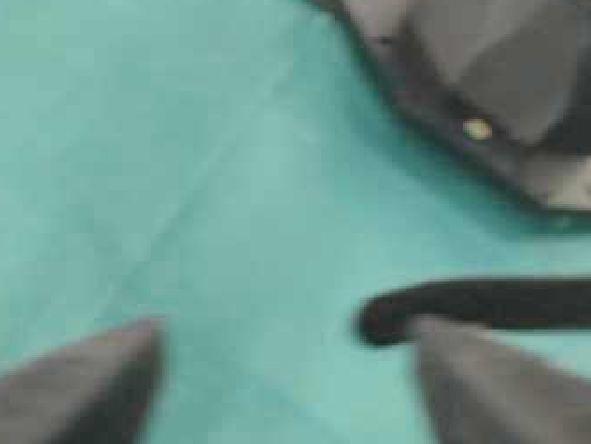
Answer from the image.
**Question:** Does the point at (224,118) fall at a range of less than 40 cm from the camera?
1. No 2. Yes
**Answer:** 1

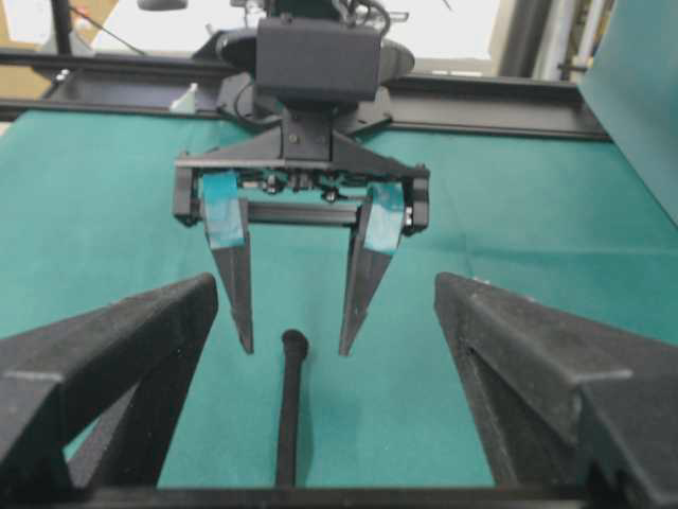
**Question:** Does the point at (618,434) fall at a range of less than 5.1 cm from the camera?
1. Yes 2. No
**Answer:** 2

